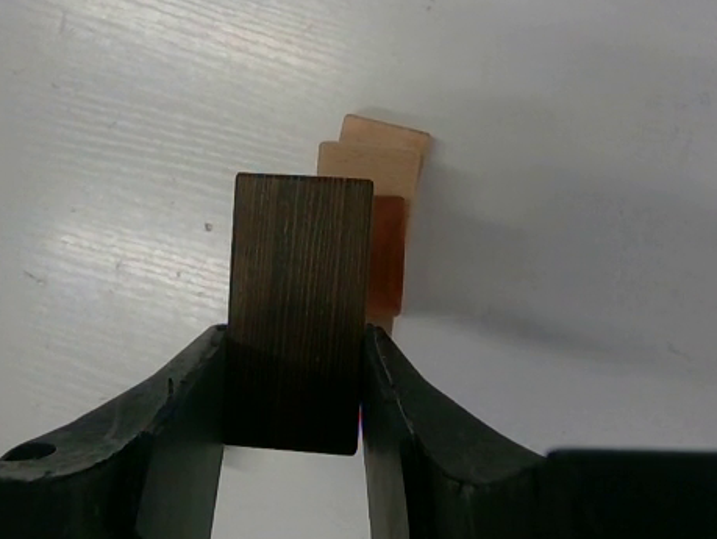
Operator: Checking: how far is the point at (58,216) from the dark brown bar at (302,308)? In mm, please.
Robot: Somewhere around 149 millimeters.
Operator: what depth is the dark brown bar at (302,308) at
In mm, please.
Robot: Close to 132 millimeters.
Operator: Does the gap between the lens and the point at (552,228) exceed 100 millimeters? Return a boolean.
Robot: True
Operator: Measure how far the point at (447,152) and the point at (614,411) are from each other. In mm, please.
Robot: Roughly 118 millimeters in a straight line.
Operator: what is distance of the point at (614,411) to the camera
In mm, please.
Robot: Looks like 241 millimeters.
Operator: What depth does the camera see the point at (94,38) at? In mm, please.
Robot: 218 millimeters or so.
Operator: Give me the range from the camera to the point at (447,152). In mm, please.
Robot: Approximately 222 millimeters.
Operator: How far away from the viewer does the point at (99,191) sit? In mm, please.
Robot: The point at (99,191) sits about 230 millimeters away.
